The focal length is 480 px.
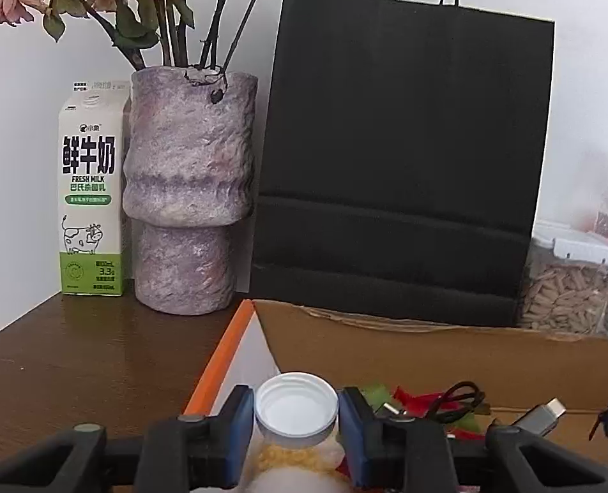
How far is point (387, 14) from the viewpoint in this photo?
0.390m

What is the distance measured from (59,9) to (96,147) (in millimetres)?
151

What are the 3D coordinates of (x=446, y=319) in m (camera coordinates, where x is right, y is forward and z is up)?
(0.135, 0.433, -0.068)

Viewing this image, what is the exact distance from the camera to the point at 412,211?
16.52 inches

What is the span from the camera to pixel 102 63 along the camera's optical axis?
522 mm

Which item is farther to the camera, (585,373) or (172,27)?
(172,27)

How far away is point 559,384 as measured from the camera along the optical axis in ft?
1.077

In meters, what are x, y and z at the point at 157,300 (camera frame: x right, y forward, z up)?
(-0.148, 0.464, -0.054)

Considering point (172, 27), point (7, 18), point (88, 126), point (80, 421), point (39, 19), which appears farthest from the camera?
point (39, 19)

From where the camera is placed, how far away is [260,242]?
17.35 inches

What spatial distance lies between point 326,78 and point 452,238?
0.182 m

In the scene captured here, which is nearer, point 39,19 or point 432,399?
point 432,399

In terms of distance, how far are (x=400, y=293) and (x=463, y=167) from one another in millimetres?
129

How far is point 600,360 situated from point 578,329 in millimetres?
114

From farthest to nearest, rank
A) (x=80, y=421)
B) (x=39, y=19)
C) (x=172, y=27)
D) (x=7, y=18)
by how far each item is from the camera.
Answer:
(x=39, y=19) → (x=172, y=27) → (x=7, y=18) → (x=80, y=421)

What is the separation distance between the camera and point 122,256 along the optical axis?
486 mm

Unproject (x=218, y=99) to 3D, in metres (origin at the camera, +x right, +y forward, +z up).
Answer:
(-0.075, 0.405, 0.131)

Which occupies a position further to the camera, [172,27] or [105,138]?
[105,138]

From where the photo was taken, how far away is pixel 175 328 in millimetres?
435

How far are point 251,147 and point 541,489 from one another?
43.4cm

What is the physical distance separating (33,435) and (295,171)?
11.93 inches

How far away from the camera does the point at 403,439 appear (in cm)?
9.9

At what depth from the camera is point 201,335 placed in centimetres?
42.8
